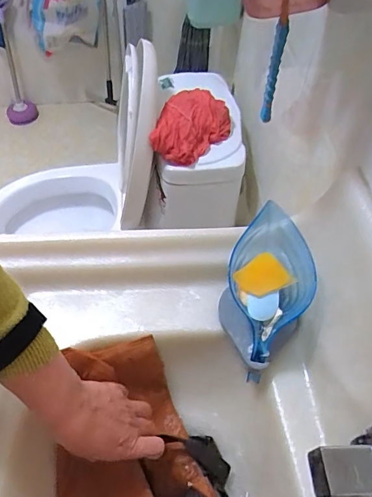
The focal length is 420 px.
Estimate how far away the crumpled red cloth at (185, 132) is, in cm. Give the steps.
Endpoints: (151, 131), (230, 131)
Actual size ≈ 16.5 cm
Size in the image = 230 − 151 = 79 px
Distance from the camera = focal length × actual size ÷ size in the image = 420 × 16.5 ÷ 79 = 87.7 cm
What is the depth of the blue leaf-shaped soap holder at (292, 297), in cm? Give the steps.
Endpoints: (271, 200), (253, 381)
Actual size ≈ 20.7 cm
Size in the image = √((271 − 253)² + (381 − 200)²) = 182 px
Distance from the camera = focal length × actual size ÷ size in the image = 420 × 20.7 ÷ 182 = 47.8 cm
